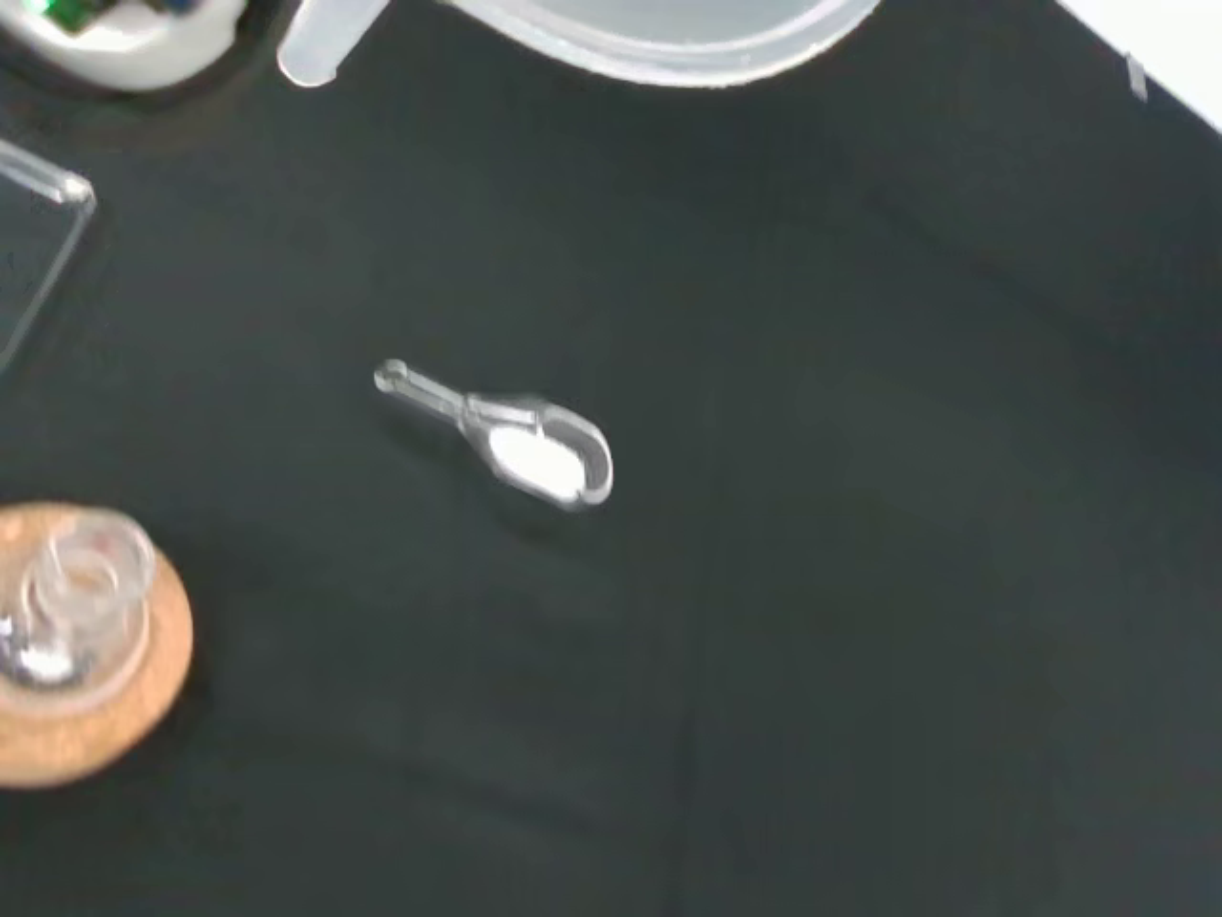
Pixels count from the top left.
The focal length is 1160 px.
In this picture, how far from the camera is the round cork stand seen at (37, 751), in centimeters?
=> It's 32.6 cm away.
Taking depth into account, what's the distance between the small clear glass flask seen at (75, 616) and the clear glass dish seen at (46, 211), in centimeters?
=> That's roughly 17.9 cm.
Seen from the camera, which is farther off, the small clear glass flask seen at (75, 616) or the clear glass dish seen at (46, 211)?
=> Farther: the clear glass dish
